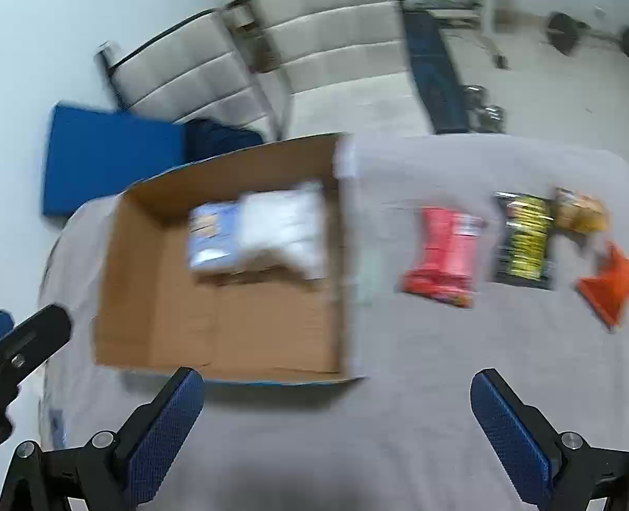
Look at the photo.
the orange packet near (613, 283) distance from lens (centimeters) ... 27
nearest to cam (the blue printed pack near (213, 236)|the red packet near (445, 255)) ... red packet
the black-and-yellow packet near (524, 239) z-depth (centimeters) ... 34
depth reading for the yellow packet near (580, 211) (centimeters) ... 30
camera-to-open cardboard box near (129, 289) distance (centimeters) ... 43
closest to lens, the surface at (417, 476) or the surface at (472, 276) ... surface at (417, 476)
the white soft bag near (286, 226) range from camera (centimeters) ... 37
